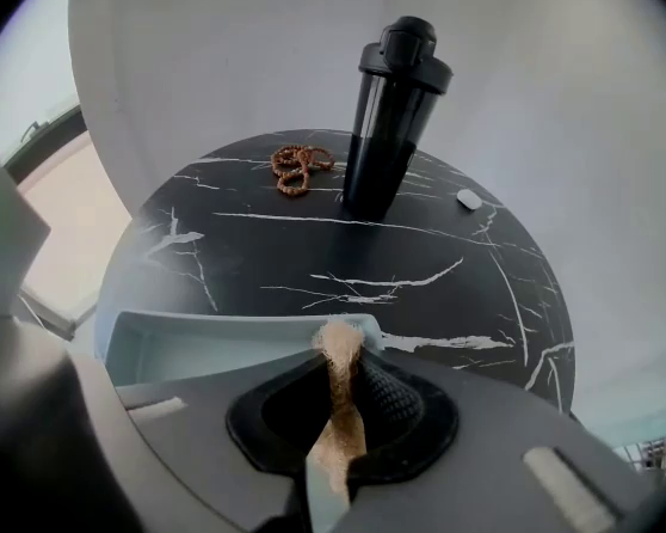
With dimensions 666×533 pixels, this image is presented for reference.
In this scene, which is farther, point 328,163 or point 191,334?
point 328,163

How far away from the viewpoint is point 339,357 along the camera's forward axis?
0.086 m

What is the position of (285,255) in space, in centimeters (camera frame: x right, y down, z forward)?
(-5.0, -1.2, 18.7)

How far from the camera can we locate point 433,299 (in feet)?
0.577

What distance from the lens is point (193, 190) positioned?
236 millimetres

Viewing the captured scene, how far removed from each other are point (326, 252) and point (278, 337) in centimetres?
10.0

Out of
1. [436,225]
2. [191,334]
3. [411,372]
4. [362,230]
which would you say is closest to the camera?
[411,372]

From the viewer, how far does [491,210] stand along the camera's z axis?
32.6cm

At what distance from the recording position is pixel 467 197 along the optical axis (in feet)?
1.009

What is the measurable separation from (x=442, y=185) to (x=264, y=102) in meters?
0.625

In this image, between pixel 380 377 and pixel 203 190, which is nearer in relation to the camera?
pixel 380 377

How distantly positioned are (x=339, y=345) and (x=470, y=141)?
0.824m

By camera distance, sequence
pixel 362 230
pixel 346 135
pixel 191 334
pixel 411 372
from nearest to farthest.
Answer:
pixel 411 372 → pixel 191 334 → pixel 362 230 → pixel 346 135

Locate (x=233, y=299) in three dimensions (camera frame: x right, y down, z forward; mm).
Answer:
(-90, 30, 153)

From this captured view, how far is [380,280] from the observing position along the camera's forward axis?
0.183m

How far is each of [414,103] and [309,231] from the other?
6.74 inches

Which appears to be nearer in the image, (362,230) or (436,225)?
(362,230)

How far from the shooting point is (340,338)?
0.302 feet

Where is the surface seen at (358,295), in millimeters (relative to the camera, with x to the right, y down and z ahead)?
(24, 28, 170)

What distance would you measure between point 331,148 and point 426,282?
1.183ft

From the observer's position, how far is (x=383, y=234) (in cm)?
22.3

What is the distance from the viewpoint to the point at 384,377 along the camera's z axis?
7.3cm

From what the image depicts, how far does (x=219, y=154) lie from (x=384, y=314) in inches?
16.86
